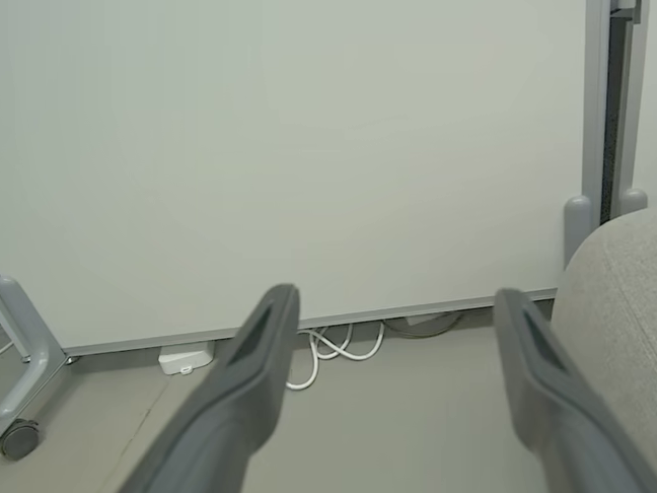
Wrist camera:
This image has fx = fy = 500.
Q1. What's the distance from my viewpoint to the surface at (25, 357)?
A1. Depth: 1060 millimeters.

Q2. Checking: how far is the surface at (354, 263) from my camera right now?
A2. Roughly 783 millimeters.

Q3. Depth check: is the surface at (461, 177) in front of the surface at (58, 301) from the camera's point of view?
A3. yes

